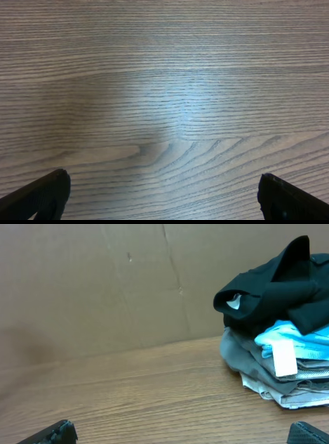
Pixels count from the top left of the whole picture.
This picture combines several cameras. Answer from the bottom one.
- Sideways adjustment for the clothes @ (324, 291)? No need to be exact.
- Roughly 0.19 meters right.
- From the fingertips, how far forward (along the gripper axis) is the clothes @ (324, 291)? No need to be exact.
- Around 0.25 meters forward.
